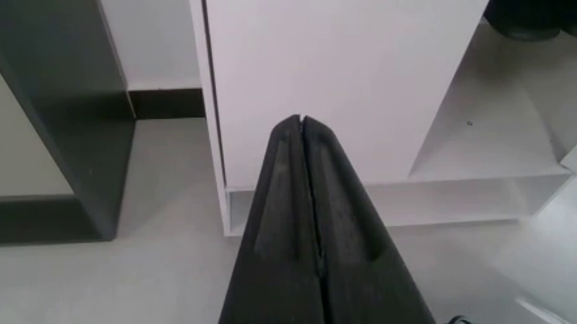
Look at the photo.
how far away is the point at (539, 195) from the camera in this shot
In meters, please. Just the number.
0.653
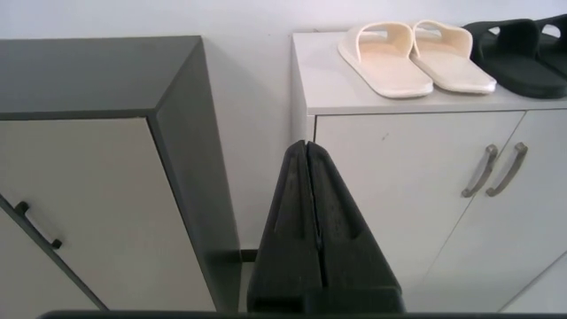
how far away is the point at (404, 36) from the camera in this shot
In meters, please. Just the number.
0.377
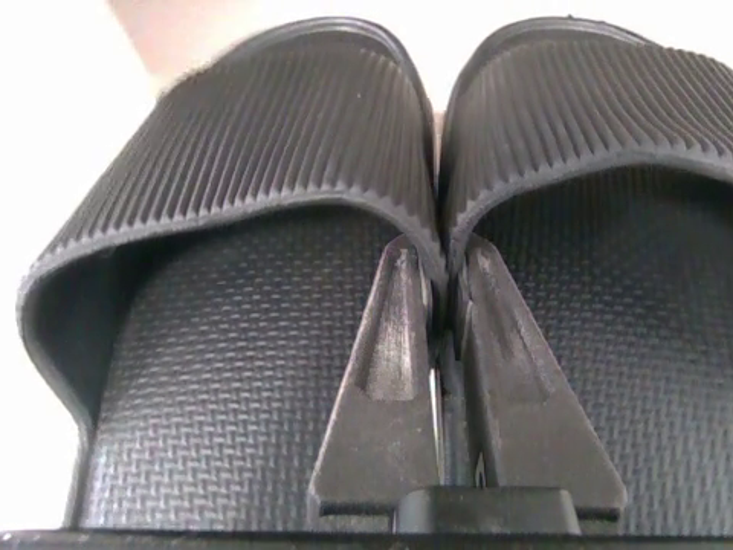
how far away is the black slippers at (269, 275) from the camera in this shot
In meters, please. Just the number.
0.145
